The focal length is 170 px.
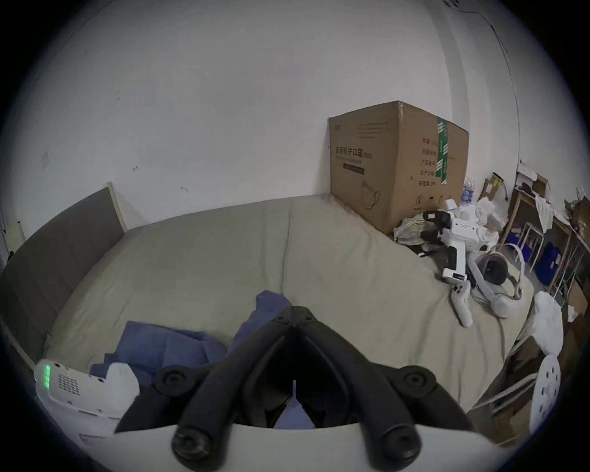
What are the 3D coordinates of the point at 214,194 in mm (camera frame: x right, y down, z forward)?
(-486, -254, 959)

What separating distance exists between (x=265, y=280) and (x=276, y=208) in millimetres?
527

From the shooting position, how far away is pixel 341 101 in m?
0.839

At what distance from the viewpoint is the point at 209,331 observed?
30.4cm

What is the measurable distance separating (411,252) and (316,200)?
60.0 centimetres

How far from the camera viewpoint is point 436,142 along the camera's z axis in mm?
460

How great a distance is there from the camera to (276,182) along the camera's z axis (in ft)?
3.343

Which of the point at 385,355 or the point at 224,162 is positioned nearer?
the point at 385,355

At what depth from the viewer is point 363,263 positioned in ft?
1.565

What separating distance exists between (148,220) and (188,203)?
347 millimetres

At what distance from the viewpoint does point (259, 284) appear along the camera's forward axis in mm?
430

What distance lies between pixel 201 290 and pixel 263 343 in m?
0.420

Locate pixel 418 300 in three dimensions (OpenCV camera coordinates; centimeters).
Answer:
(29.8, 15.6, 33.5)

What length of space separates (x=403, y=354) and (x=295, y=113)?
1121mm

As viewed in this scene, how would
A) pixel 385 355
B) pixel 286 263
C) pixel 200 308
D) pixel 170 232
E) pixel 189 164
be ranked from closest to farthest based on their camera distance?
pixel 385 355, pixel 200 308, pixel 286 263, pixel 170 232, pixel 189 164

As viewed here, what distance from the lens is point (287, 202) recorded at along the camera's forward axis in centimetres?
98.4

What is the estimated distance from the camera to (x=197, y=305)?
0.362 metres

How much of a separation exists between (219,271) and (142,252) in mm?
478

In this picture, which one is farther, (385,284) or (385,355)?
(385,284)

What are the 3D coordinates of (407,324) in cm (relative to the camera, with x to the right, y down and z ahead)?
(23.7, 18.6, 28.8)

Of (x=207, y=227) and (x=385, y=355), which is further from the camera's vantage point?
(x=207, y=227)

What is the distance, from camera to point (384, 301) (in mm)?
352

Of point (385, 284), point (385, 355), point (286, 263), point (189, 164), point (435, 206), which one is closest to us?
point (385, 355)
